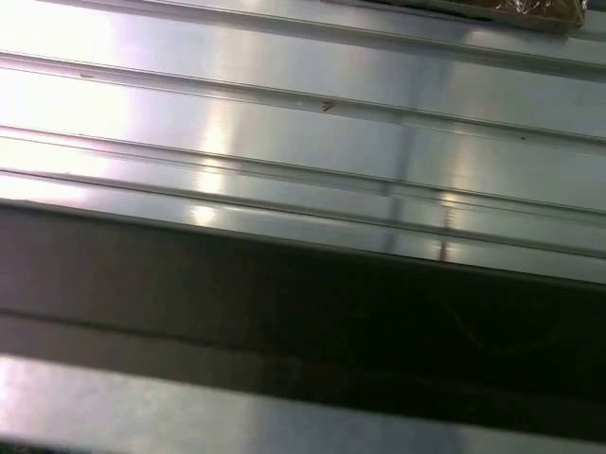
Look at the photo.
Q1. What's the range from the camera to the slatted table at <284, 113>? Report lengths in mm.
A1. The camera is 213 millimetres from the slatted table at <284, 113>.

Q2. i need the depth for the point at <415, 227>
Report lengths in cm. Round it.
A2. The point at <415, 227> sits about 22 centimetres away.

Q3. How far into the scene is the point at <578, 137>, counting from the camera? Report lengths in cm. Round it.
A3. Somewhere near 21 centimetres.

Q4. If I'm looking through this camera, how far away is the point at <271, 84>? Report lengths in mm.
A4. Looks like 212 millimetres.

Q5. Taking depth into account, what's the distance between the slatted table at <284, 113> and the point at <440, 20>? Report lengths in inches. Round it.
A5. Close to 4 inches.

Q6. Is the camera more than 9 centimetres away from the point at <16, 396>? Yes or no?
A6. yes

